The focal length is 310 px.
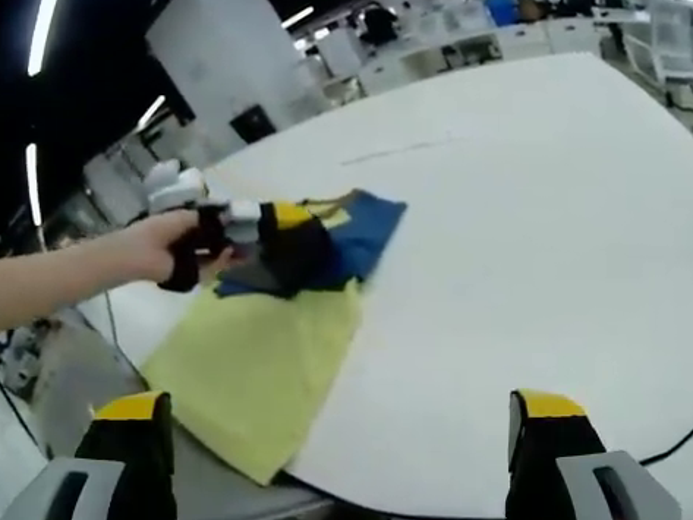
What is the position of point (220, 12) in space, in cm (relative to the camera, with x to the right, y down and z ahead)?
(-125.3, -250.9, 220.4)

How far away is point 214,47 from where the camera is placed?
2.389 metres

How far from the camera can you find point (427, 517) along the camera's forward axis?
5.87 inches

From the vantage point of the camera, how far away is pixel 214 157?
3453mm

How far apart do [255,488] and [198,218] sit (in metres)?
0.265

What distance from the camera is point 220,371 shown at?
351 millimetres

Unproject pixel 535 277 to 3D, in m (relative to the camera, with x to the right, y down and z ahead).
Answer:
(0.174, 0.016, 0.248)

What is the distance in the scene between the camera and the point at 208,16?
2136 millimetres

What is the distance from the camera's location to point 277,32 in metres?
2.818

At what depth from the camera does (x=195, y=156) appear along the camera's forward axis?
3.574m

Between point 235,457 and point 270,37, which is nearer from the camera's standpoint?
point 235,457

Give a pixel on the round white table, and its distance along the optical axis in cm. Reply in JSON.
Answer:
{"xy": [564, 229], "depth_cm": 26.5}

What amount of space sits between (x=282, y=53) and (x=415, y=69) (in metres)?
1.572

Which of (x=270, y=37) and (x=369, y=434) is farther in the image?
(x=270, y=37)

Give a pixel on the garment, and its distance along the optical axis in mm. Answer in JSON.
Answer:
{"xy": [254, 365], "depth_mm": 333}

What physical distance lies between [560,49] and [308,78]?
7.084 feet

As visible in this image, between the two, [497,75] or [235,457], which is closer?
[235,457]

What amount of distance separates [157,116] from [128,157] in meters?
1.225

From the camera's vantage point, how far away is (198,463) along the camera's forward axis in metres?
0.258
